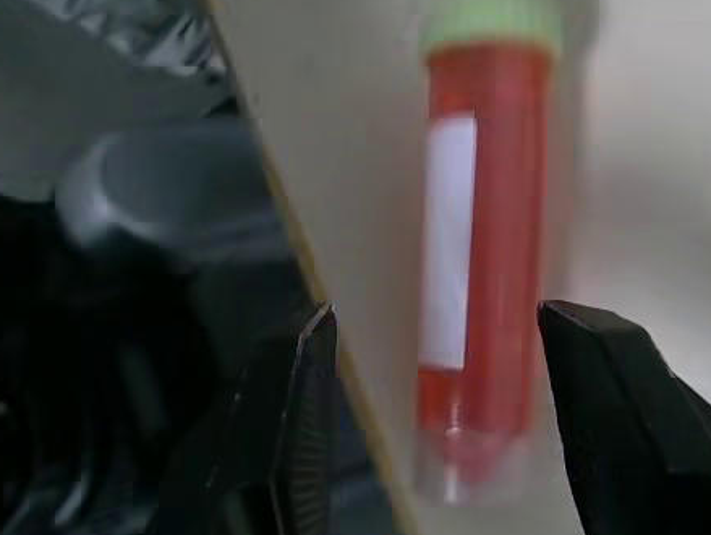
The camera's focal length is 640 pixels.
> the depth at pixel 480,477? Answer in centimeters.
Roughly 15cm.
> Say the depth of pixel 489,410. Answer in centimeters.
Roughly 14cm.
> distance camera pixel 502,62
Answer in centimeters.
Roughly 14cm.
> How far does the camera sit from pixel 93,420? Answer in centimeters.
Roughly 27cm.
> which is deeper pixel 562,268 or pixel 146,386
Pixel 146,386.
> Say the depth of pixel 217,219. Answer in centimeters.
Roughly 39cm.
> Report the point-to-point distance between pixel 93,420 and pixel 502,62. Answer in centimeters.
Roughly 22cm.
